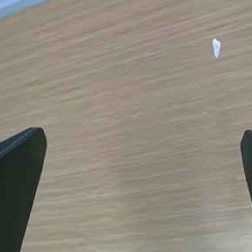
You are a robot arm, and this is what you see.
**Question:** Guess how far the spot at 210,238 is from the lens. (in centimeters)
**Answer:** Its depth is about 41.3 cm.

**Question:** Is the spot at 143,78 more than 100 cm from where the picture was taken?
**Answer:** no

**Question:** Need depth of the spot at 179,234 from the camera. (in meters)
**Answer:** That's 0.430 m.

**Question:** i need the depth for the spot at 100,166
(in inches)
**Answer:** Maybe 19.7 in.

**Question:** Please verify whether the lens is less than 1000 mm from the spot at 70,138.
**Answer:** yes

